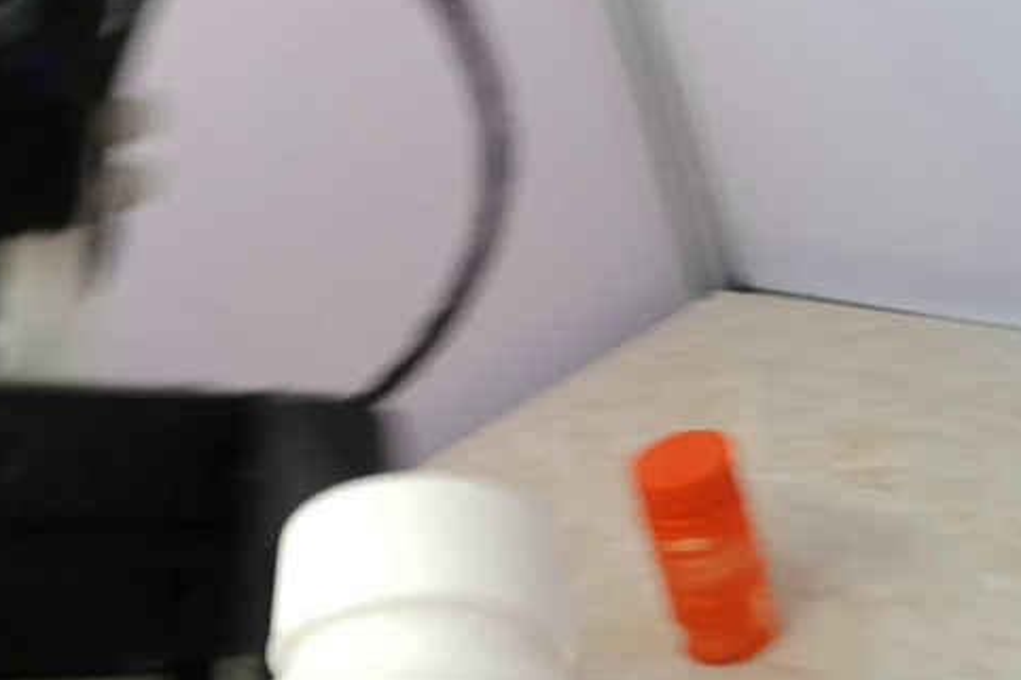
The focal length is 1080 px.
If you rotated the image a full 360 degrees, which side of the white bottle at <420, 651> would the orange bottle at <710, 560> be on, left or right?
Right.
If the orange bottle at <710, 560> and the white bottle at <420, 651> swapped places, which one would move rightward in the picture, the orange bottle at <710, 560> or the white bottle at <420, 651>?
The white bottle.
